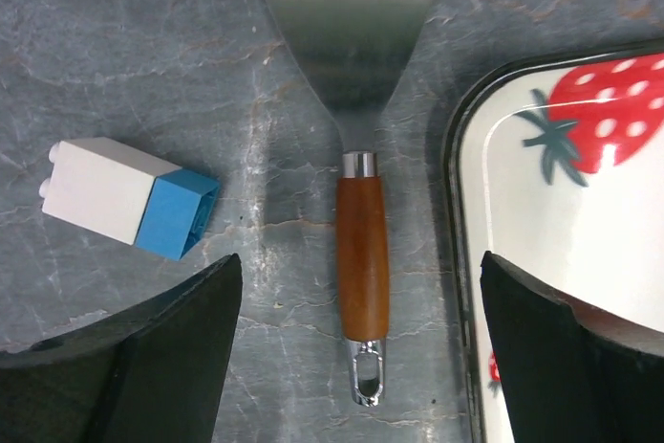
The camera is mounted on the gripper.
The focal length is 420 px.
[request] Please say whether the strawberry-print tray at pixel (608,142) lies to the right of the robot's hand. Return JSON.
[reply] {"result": true}
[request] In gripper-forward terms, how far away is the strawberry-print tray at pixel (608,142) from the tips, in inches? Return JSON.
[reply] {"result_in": 3.1}
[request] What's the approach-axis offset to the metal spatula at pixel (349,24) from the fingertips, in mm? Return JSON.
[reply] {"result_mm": 107}
